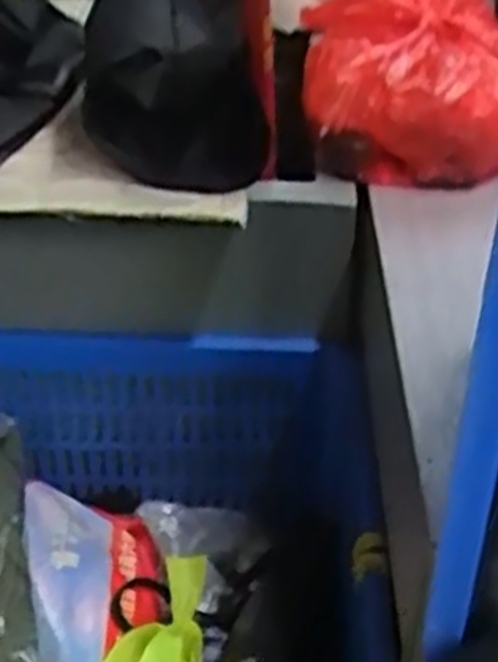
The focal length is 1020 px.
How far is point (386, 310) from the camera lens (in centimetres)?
73.5

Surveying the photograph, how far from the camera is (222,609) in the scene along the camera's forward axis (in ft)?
3.213

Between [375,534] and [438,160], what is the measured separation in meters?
0.319

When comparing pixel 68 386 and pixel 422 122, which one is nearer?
pixel 422 122

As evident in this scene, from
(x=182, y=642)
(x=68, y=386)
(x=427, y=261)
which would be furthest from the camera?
(x=68, y=386)

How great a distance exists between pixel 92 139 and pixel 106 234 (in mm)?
91

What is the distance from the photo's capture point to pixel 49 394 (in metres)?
0.945

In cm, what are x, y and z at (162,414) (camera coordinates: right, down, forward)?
(-8.2, 8.0, 96.9)

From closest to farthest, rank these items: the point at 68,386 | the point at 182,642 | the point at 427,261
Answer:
1. the point at 427,261
2. the point at 182,642
3. the point at 68,386

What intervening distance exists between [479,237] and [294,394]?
239mm

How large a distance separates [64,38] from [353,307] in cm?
37.0

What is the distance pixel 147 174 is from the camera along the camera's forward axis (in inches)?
32.74

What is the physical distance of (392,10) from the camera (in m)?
0.930

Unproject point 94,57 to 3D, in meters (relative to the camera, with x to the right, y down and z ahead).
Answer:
(-0.119, -0.209, 0.850)

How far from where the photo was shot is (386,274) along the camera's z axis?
76.1 centimetres

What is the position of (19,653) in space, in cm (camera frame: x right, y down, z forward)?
(-18.0, 25.1, 78.1)

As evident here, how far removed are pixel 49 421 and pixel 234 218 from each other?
293 millimetres

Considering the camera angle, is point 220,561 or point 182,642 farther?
point 220,561

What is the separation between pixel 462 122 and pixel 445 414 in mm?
314

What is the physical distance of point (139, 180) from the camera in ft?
2.736

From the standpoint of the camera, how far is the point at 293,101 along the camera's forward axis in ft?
3.094

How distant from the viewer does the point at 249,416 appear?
954 millimetres

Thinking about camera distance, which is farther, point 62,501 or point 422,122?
point 62,501
